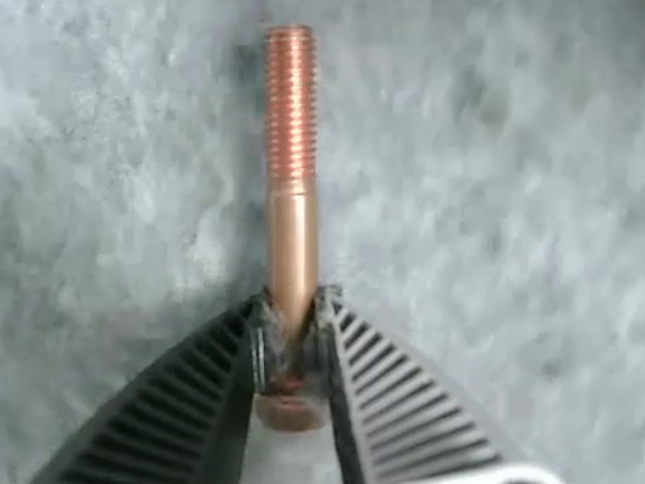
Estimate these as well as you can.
Prompt: Find which of the spot at (14,481) and the spot at (84,271) lies farther from the camera.
Response: spot at (14,481)

Prompt: How much distance separates the camera from the spot at (374,348)? In mm, please. Number only.
Response: 109

Prompt: Estimate depth: the copper bolt @ (289,154). In mm, please. Number only.
Response: 118

